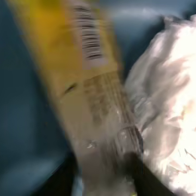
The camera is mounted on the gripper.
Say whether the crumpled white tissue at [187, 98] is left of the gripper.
no
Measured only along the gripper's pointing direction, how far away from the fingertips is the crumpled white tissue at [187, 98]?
roughly 0.024 metres
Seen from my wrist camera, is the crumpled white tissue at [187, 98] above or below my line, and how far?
up by 0.026 metres
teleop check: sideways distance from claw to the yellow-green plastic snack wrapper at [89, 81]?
left by 0.004 metres
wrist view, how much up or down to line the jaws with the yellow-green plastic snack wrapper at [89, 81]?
up by 0.044 metres
